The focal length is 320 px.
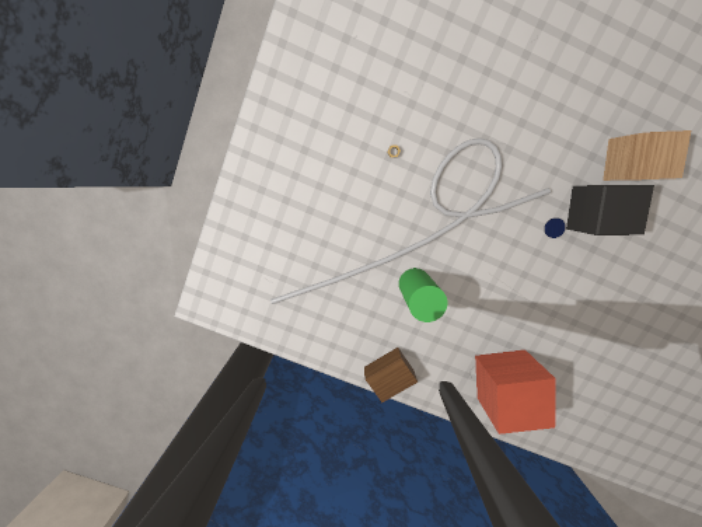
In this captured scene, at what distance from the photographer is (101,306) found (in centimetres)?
94.7

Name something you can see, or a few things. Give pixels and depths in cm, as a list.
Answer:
- cube [516, 391]: 27.6 cm
- cylinder [422, 295]: 24.9 cm
- block [390, 374]: 30.3 cm
- coin [555, 227]: 29.0 cm

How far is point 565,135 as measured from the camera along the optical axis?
0.274 metres

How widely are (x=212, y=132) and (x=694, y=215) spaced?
91.1 cm

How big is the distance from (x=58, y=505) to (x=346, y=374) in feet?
4.202

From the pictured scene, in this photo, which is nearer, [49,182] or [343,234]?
[343,234]

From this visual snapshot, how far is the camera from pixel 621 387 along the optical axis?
1.087ft

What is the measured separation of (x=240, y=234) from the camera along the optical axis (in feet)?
0.962

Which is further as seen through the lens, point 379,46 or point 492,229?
point 492,229

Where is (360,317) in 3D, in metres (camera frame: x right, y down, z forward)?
(0.010, 0.052, 0.313)

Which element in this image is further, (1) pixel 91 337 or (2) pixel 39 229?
(1) pixel 91 337

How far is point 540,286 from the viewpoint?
306mm

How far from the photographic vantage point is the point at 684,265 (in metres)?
0.301

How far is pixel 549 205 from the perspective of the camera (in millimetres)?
288

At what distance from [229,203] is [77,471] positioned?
4.490 feet

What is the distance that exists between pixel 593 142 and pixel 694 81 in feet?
0.287

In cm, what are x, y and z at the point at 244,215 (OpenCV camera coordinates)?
(-9.6, -4.3, 28.9)

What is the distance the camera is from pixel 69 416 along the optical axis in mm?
1036
